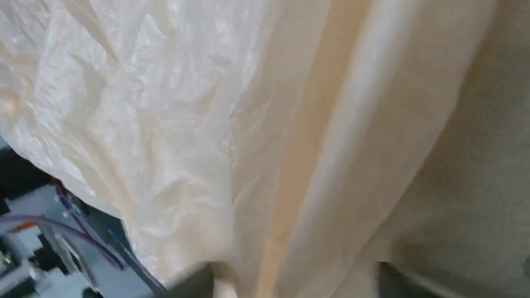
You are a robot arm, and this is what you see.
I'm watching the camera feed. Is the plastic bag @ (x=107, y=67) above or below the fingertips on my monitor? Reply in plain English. In the image, the plastic bag @ (x=107, y=67) is above the fingertips.
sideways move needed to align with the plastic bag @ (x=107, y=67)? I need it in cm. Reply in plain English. To be in line with the plastic bag @ (x=107, y=67), the fingertips should slide 9.6 centimeters left.
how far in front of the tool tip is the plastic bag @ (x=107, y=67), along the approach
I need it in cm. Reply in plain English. Projected onto the approach axis, the distance from the fingertips to the plastic bag @ (x=107, y=67) comes to 10.3 centimeters.
